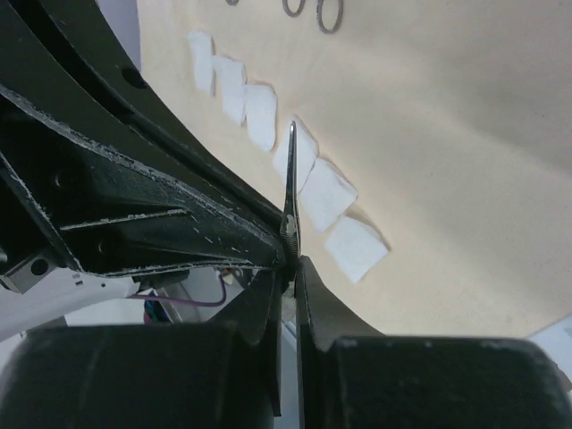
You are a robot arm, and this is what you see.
**Question:** For the spot at pixel (108, 164) and the spot at pixel (483, 326), which is farther from the camera?
**Answer:** the spot at pixel (483, 326)

**Question:** The spot at pixel (54, 38) and the spot at pixel (357, 289): which one is nearer to the camera?
**Answer:** the spot at pixel (54, 38)

**Question:** Tell me the distance between the camera and the spot at pixel (230, 194). (in cm) No need to be exact.
**Answer:** 12 centimeters

**Question:** How much distance separates the camera from the spot at pixel (311, 154) (cm)? No need to be exact.
**Answer:** 31 centimeters

**Question:** Give me the direct distance from the spot at pixel (483, 326) to the spot at pixel (230, 194). (in cm) No need to be exact.
**Answer:** 20 centimeters

